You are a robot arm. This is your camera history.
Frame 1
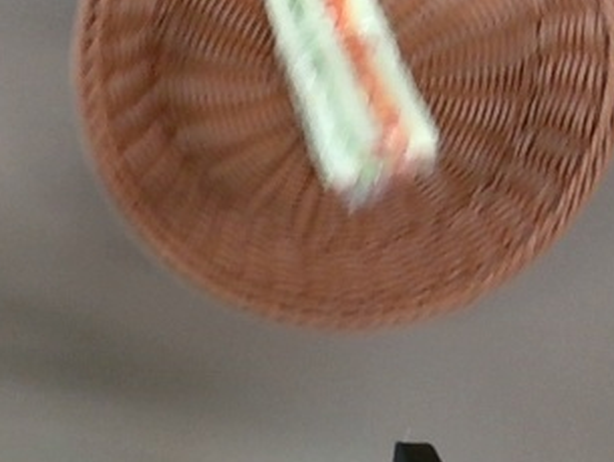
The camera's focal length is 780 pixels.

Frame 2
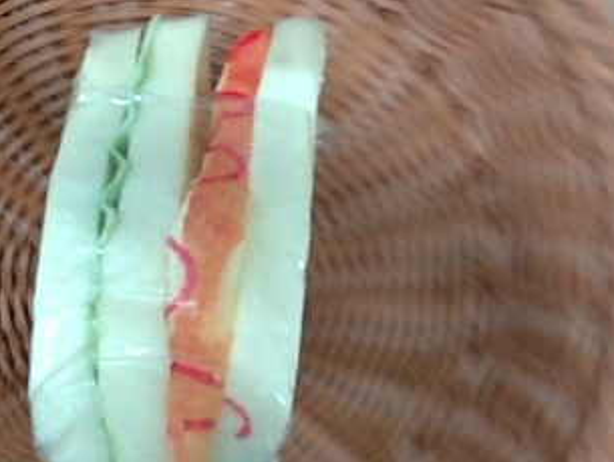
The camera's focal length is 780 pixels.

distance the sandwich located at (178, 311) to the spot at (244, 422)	20 mm.
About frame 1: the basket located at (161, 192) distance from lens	462 mm.
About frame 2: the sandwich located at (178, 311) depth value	123 mm.
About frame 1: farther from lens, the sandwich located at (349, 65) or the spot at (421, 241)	The spot at (421, 241).
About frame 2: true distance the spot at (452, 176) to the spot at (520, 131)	27 mm.
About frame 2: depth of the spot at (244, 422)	120 mm.
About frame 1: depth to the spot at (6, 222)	513 mm.
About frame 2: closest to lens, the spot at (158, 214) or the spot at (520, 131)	The spot at (158, 214).
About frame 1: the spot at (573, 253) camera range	516 mm.
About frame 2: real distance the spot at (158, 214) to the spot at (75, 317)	22 mm.
